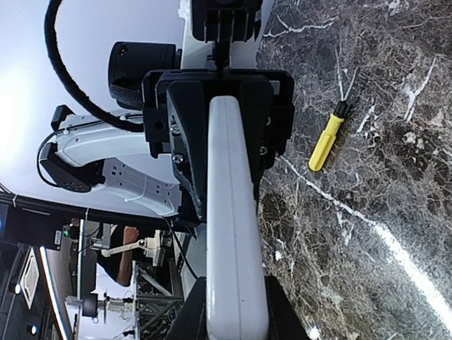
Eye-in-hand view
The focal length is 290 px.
need to line the fingers up with the yellow-handled screwdriver, which way, left or right?
Answer:
right
how far do the fingers have to go forward to get to the yellow-handled screwdriver
Answer:
261 millimetres
